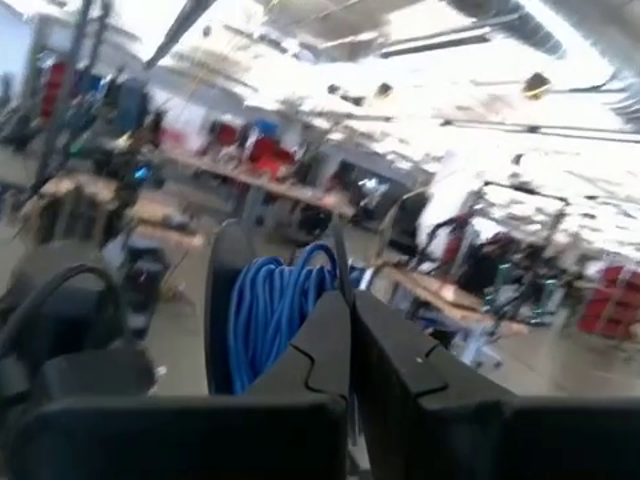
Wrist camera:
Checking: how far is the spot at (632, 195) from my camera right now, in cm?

504.5 cm

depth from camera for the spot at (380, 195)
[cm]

517.3 cm

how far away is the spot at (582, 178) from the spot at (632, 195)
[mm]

625 mm

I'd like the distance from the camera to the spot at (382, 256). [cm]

430.2 cm

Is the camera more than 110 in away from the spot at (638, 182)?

Yes

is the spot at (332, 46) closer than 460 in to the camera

Yes

